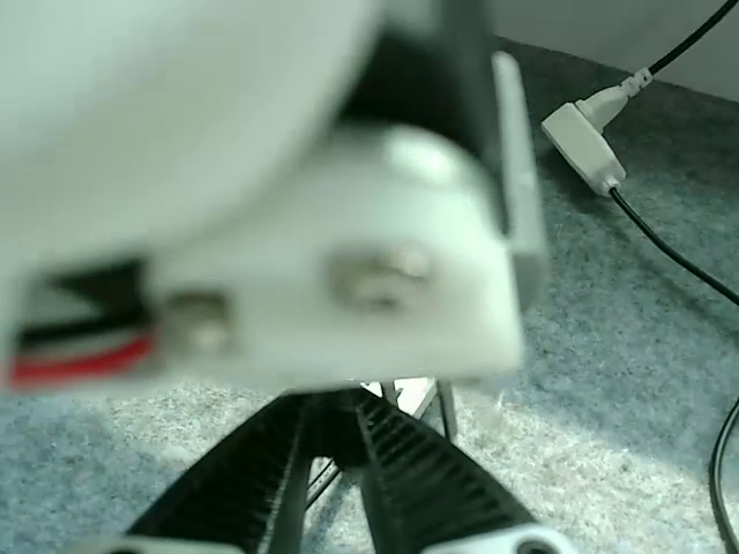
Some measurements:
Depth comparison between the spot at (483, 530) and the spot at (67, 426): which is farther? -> the spot at (67, 426)
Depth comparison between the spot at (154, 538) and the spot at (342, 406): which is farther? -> the spot at (342, 406)
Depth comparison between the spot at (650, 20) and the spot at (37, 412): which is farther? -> the spot at (650, 20)
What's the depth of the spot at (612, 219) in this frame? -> approx. 11.2 inches
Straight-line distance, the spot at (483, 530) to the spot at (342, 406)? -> approx. 1.6 inches
